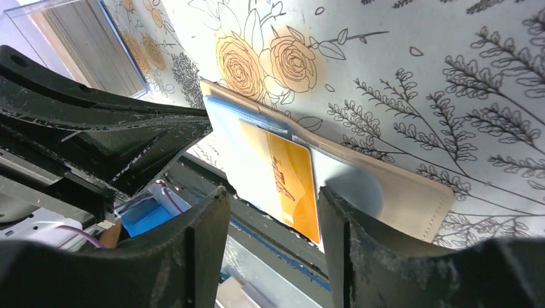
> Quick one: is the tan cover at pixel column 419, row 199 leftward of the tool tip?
No
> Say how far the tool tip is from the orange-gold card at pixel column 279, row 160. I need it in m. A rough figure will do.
From the fingertips, the distance to the orange-gold card at pixel column 279, row 160 comes to 0.02m.
